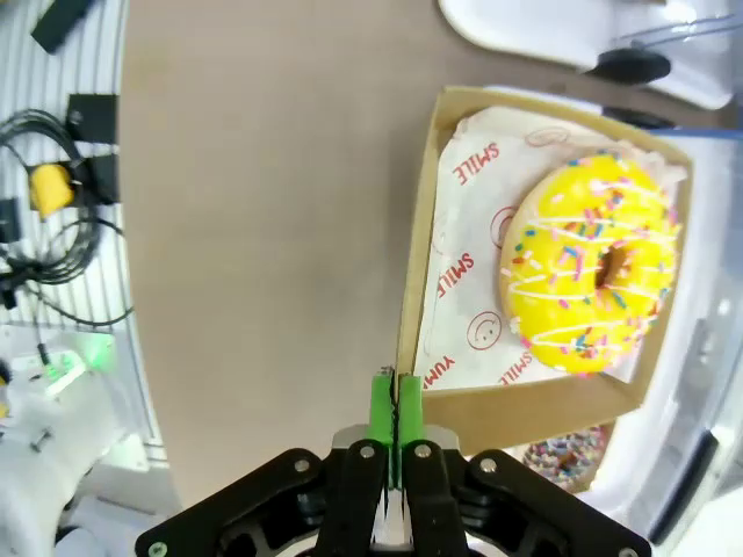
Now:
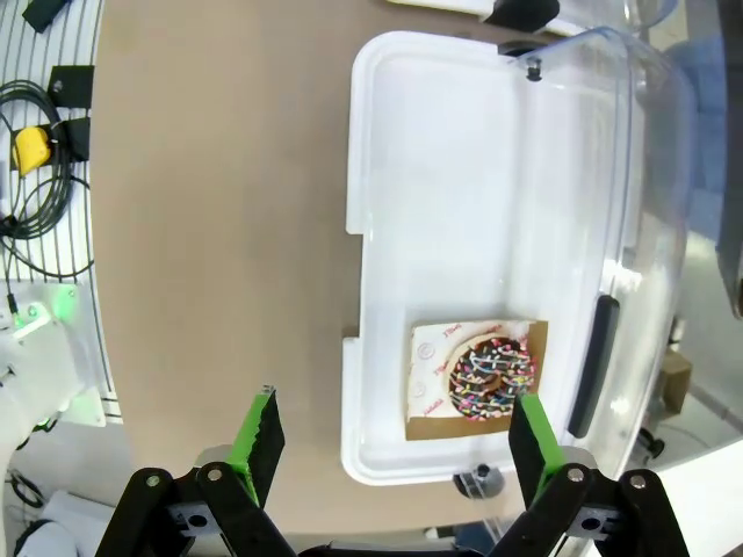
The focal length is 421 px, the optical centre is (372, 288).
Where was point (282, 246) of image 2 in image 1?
[352, 328]
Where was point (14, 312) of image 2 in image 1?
[46, 363]
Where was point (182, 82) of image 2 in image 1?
[229, 137]
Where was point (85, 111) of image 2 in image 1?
[109, 147]
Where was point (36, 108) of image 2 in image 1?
[53, 143]
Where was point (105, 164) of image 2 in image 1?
[140, 231]
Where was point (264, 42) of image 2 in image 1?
[327, 90]
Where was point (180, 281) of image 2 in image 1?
[236, 361]
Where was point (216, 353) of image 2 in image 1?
[277, 431]
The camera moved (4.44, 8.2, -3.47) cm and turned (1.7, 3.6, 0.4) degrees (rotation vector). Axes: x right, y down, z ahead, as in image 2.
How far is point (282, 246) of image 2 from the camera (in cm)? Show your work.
Same point in image 1: (352, 328)
Lens distortion: small
Without the rotation = (352, 328) rotated by (-1.7, -3.6, -0.4) degrees = (326, 341)
Shift in y = 341 - 246 = 95 px
Pixels from centre = 341 - 288 = 53 px
Depth = (focal length * move down - pixels from centre * move ahead) / shift = (421 * 8.2 - 53 * (-3.47)) / 95 = (3452.2 - (-183.91)) / 95 = 3636.11 / 95 = 38.3 cm
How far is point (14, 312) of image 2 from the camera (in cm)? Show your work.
Same point in image 1: (46, 363)
Lens distortion: too large to triangulate
Depth by eye ≈ 44.4 cm
